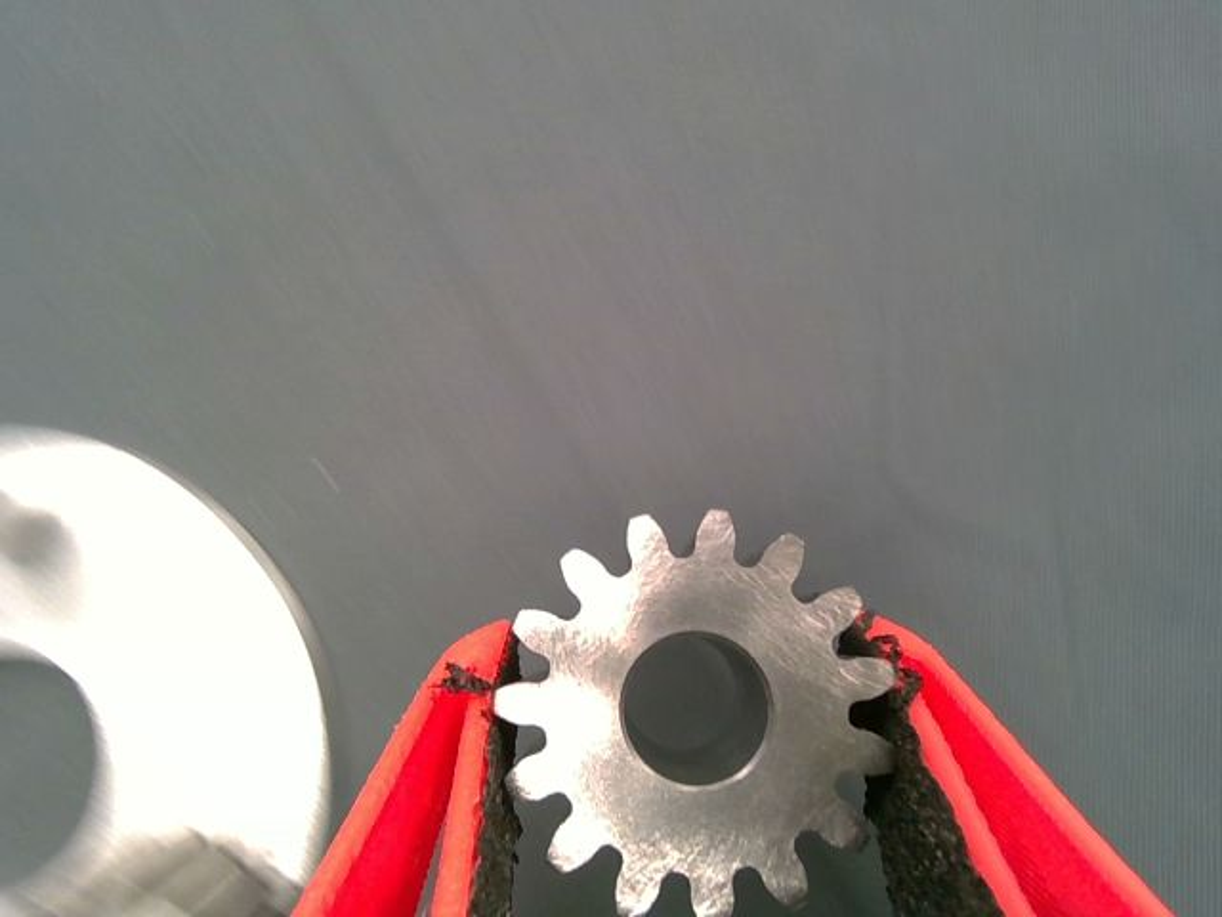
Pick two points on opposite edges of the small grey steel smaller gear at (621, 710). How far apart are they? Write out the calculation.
Real size ≈ 3.5 cm
Endpoints: (497, 708), (846, 716)
Size in the image = √((846 - 497)² + (716 - 708)²) = 349 px
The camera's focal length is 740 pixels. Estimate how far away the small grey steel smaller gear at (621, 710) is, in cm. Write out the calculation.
Distance from the camera = focal length × real size / size in the image = 740 × 3.5 / 349 = 7.4 cm
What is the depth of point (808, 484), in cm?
15.2
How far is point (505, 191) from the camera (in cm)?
14.8
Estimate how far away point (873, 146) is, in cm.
14.8
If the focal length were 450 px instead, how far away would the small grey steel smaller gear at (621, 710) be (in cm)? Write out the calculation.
Distance from the camera = focal length × real size / size in the image = 450 × 3.5 / 349 = 4.5 cm
